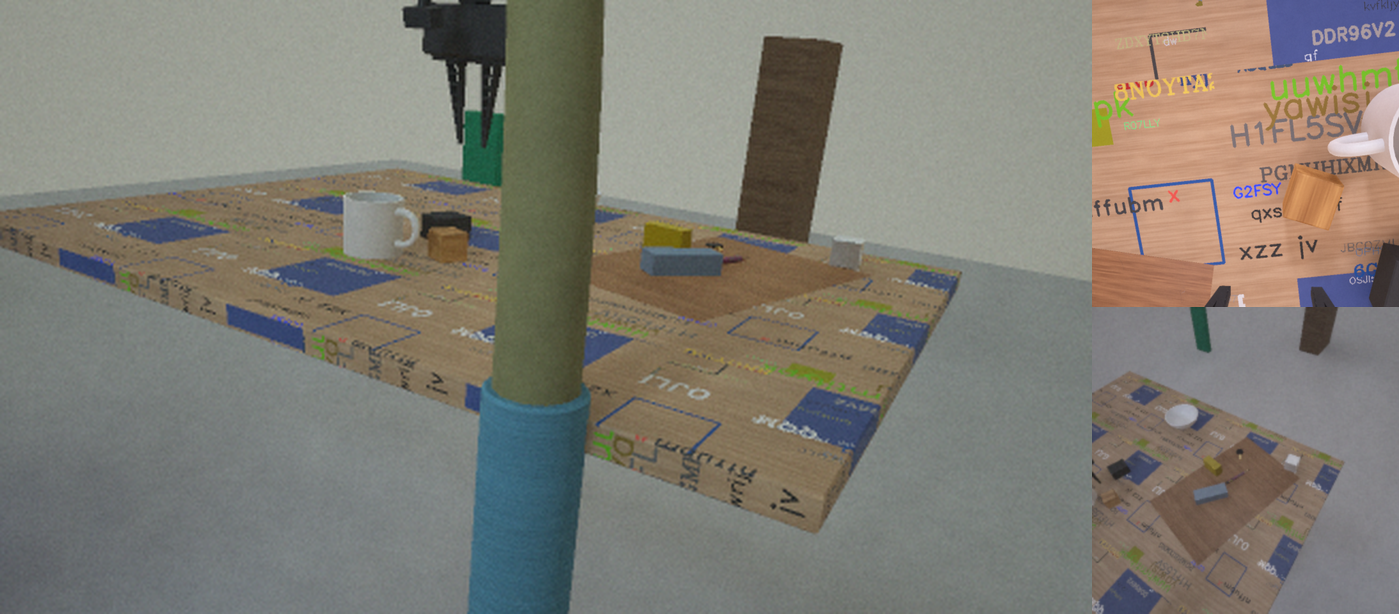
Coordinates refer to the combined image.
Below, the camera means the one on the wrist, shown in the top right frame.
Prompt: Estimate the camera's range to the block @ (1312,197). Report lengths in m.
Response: I'd say 0.259 m.

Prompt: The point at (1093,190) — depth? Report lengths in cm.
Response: 32.1 cm, roughly.

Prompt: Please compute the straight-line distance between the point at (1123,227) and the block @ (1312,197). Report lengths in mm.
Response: About 186 mm apart.

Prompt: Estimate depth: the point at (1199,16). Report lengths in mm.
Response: About 284 mm from the camera.

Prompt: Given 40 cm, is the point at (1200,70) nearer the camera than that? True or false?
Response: True

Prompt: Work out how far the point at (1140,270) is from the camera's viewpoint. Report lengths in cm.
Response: 33.0 cm or so.

